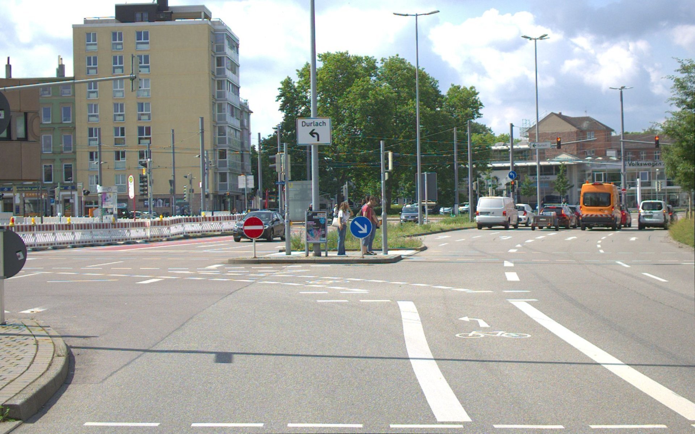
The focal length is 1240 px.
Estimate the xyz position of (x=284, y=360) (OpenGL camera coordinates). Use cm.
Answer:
(-61, -149, -1258)

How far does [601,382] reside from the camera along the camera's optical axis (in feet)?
36.5

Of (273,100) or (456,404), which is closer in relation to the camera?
(456,404)

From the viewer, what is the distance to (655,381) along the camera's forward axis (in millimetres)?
11121

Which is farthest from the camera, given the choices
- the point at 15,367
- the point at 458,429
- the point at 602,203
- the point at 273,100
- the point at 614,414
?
the point at 602,203

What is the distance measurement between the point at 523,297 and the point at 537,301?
84 cm

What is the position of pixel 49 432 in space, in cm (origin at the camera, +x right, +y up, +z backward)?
(-201, -149, -844)

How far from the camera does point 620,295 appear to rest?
71.3 feet

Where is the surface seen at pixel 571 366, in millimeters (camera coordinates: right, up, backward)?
(2236, -1510, -12235)

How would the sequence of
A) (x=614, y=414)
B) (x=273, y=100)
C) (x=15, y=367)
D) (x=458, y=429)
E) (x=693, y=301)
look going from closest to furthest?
(x=458, y=429) < (x=614, y=414) < (x=15, y=367) < (x=693, y=301) < (x=273, y=100)

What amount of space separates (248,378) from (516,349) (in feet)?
12.2

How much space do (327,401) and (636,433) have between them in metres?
2.52

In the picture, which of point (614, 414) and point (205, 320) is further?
point (205, 320)

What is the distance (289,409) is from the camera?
9669 millimetres

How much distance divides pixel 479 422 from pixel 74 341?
617 centimetres

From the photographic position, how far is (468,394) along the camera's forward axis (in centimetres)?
1032

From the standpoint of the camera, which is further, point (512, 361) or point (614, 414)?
point (512, 361)

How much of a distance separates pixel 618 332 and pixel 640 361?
9.50 feet

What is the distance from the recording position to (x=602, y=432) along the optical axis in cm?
869

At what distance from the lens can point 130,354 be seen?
512 inches

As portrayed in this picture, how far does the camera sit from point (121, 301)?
64.6ft

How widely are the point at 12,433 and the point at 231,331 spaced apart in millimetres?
6982

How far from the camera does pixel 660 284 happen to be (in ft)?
80.3
